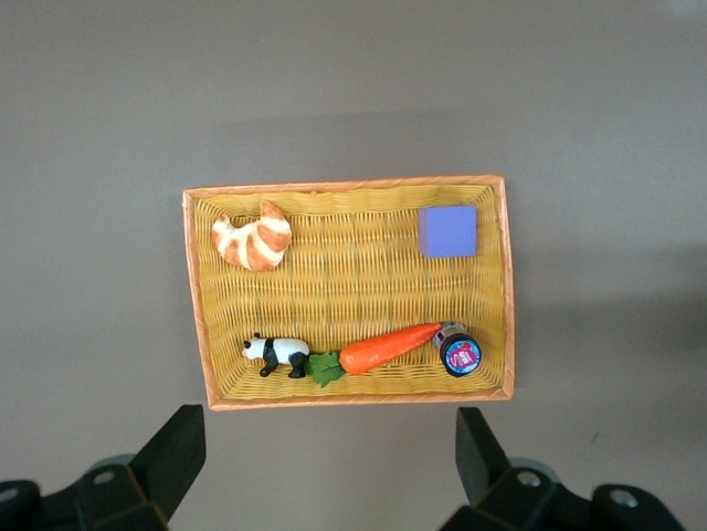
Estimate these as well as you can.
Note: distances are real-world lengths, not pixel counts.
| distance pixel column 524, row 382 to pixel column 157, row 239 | 0.55 meters |
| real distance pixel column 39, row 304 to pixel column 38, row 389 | 0.13 meters |
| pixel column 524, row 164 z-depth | 0.58 meters |
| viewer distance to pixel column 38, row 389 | 0.62 meters |
